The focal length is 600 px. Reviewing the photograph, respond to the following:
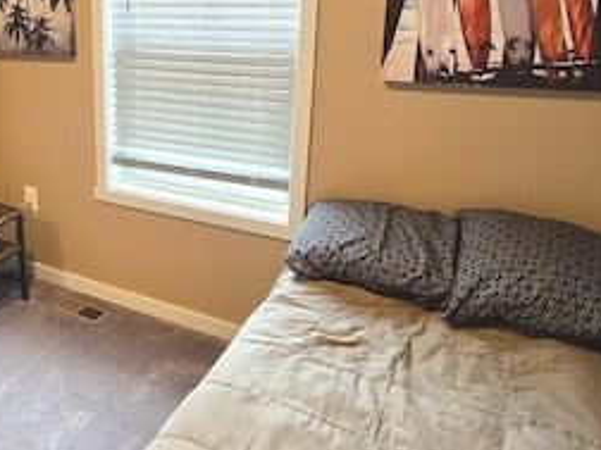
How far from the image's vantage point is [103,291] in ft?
9.47

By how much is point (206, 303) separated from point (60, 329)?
67cm

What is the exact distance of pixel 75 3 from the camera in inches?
95.2

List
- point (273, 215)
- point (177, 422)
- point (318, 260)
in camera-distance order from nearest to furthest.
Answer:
1. point (177, 422)
2. point (318, 260)
3. point (273, 215)

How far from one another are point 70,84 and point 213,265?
41.5 inches

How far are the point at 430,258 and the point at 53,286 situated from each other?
189 cm

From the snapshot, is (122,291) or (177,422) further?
(122,291)

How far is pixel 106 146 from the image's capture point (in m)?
2.62

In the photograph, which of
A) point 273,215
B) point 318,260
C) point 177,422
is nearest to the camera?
point 177,422

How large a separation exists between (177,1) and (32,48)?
0.77 metres

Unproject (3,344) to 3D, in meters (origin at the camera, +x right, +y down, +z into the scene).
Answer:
(-1.28, 0.54, 2.44)

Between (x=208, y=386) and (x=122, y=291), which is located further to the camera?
(x=122, y=291)

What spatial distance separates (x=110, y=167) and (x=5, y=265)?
0.88 meters

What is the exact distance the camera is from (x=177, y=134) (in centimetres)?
257

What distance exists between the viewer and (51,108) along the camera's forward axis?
104 inches

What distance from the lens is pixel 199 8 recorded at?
2.35 m

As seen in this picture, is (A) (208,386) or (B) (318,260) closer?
(A) (208,386)

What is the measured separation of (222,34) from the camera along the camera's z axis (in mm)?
2361

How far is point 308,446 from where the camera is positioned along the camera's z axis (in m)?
1.38

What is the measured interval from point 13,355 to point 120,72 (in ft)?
4.33

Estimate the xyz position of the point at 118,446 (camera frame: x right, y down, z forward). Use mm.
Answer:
(-629, 753, 2041)

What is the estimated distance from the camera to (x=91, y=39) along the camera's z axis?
8.07 ft

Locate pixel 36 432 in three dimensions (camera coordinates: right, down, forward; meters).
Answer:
(-0.92, 0.73, 2.02)
